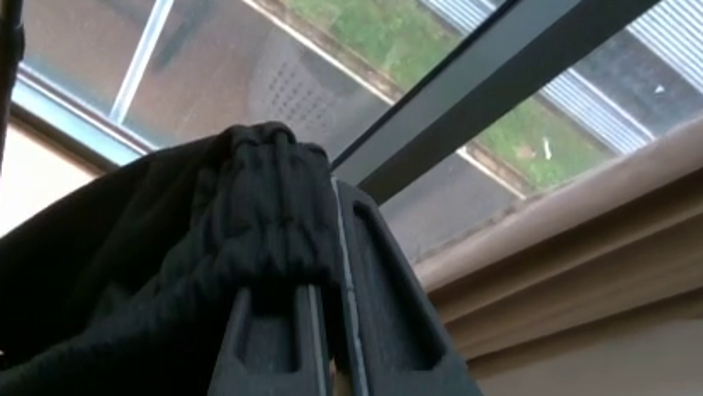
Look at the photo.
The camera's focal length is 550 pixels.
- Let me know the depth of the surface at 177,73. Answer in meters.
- about 1.122 meters
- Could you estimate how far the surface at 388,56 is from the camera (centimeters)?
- about 97.5 centimeters
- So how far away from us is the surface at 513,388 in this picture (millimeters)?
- about 1065 millimeters
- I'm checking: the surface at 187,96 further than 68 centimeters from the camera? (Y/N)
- Y
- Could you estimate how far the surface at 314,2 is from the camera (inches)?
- about 36.8 inches
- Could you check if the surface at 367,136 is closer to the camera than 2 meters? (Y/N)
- Y
